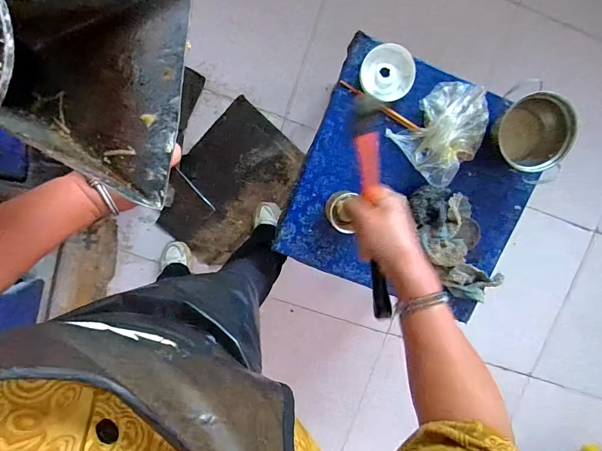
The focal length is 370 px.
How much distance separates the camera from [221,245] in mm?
1244

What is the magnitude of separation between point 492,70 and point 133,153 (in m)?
1.400

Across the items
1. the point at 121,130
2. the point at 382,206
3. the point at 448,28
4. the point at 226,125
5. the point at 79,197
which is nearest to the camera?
the point at 121,130

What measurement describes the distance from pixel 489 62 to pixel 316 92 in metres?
0.640

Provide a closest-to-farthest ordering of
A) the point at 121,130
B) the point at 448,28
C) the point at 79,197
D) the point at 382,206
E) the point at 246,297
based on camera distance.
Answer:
the point at 121,130, the point at 79,197, the point at 382,206, the point at 246,297, the point at 448,28

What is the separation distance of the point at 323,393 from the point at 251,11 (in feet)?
4.522

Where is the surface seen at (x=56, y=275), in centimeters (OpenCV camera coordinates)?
(-79.7, 16.4, 121.0)

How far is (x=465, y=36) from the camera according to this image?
130.6 cm

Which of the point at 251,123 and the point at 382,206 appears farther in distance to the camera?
the point at 251,123

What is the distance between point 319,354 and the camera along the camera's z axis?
1439 millimetres

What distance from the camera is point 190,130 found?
3.989ft

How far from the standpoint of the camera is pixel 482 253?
0.886 metres

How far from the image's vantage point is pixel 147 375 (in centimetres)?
24.0

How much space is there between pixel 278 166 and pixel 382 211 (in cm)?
82.1

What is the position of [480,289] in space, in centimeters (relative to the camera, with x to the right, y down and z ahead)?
(41.9, 14.9, 86.6)

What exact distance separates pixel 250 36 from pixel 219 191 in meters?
0.505

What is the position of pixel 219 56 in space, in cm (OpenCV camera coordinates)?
(-26.2, -54.7, 119.7)

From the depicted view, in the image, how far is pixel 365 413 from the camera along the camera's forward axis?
135.8 centimetres

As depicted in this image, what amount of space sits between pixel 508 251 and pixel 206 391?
192.3 cm

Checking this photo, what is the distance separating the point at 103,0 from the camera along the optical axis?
10.70 inches

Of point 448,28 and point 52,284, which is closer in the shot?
point 52,284

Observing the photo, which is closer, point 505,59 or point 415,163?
point 415,163

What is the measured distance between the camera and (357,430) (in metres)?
1.376
